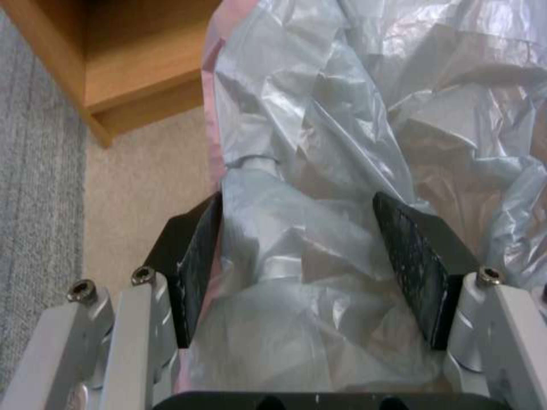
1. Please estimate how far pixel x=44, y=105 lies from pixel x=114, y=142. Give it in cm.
17 cm
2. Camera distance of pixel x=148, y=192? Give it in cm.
43 cm
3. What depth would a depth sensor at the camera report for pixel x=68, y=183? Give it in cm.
44 cm
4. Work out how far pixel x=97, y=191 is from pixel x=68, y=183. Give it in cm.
5 cm
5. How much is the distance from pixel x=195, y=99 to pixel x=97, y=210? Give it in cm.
20 cm
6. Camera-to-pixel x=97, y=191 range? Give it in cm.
43 cm
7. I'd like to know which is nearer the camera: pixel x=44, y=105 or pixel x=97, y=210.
Pixel x=97, y=210
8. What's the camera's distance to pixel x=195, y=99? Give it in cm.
47 cm
